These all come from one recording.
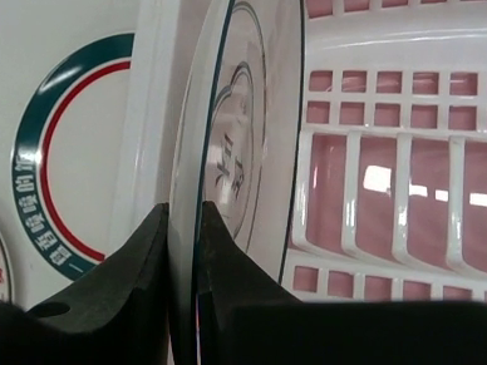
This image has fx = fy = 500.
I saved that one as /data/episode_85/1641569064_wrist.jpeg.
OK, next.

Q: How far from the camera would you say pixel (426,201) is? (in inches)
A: About 11.0 inches
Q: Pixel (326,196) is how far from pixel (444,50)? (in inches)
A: About 4.2 inches
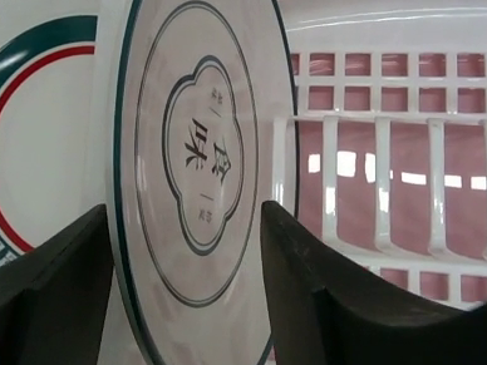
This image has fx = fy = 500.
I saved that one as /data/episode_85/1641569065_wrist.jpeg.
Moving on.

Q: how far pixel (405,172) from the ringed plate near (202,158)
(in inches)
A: About 5.3 inches
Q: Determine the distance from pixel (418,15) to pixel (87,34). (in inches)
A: About 7.8 inches
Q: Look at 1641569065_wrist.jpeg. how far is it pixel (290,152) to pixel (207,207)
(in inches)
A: About 3.4 inches
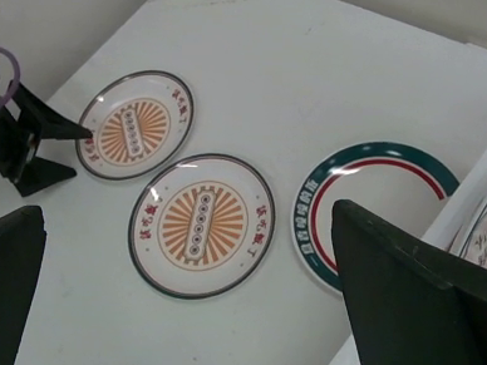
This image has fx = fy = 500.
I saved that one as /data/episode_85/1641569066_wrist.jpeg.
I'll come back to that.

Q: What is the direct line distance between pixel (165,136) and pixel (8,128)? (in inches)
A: About 7.7 inches
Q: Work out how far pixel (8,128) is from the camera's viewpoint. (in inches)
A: About 22.3 inches
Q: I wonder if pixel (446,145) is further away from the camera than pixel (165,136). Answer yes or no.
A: No
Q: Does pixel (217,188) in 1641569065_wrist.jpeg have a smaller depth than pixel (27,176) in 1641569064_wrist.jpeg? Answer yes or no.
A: Yes
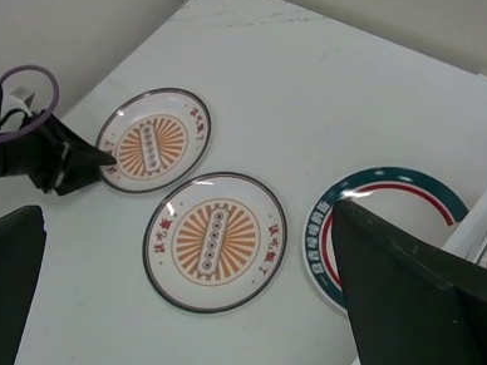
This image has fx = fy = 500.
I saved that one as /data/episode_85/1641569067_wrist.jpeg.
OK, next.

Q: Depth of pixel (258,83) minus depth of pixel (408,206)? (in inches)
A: About 6.0 inches
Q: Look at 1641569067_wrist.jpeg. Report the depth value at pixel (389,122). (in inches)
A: About 24.6 inches
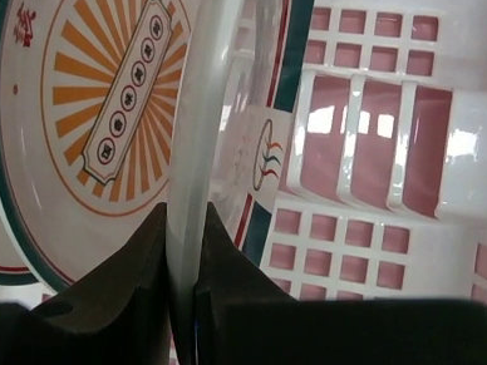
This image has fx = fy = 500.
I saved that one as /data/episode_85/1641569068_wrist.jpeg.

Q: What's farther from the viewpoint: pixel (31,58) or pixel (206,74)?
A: Pixel (31,58)
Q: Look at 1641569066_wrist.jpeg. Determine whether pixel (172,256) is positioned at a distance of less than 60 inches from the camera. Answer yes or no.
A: Yes
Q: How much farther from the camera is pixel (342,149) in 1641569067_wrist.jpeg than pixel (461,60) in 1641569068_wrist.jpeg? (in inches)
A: 13.7 inches
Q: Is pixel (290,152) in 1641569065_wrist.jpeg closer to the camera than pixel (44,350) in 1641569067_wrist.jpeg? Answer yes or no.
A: Yes
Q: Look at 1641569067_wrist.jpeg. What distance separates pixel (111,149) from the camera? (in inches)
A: About 28.1 inches
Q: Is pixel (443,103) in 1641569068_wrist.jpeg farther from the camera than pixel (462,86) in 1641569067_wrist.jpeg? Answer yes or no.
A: No
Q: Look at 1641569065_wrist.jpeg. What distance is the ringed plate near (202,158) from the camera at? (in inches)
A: About 7.2 inches
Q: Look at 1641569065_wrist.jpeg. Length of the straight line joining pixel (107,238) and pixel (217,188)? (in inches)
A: About 2.7 inches
